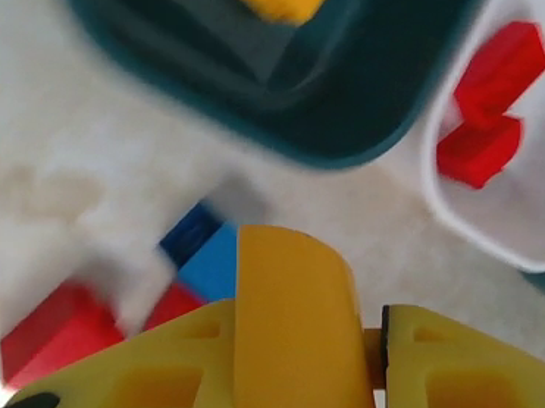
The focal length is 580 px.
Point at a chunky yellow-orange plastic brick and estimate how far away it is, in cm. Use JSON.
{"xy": [297, 355], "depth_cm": 6.5}
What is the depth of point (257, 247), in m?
0.079
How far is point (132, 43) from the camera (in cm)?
24.3
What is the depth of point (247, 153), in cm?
28.8
